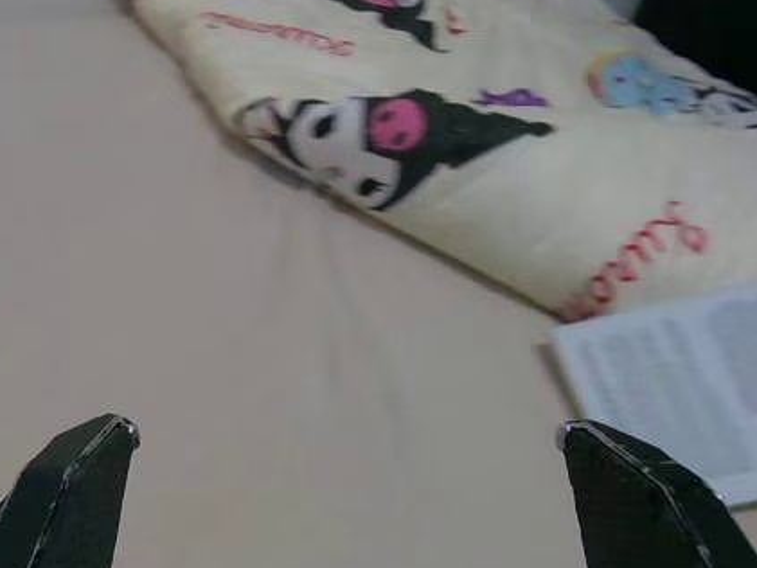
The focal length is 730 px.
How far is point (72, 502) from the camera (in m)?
0.08
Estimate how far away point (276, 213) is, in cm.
60.3
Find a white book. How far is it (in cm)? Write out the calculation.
Pixel: (750, 380)
Edge pixels: (705, 295), (753, 499)
Size in pixels = √((753 − 705)² + (499 − 295)²) = 210 px
True size ≈ 14.5 cm
Depth = focal length × true size / size in pixels = 730 × 14.5 / 210 = 50.4 cm
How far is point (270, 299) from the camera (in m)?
0.53
